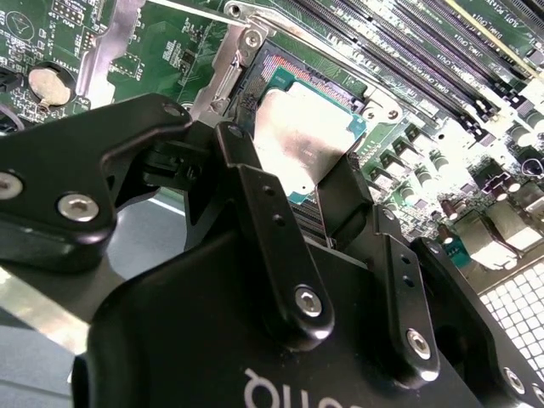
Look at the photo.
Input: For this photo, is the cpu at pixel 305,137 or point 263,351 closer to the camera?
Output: point 263,351
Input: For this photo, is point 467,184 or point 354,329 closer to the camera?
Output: point 354,329
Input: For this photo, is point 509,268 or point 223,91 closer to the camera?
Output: point 223,91
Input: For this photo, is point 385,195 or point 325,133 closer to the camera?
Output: point 325,133
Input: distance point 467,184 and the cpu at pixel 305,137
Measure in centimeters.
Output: 12.1 cm
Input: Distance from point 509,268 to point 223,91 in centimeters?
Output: 20.0 cm
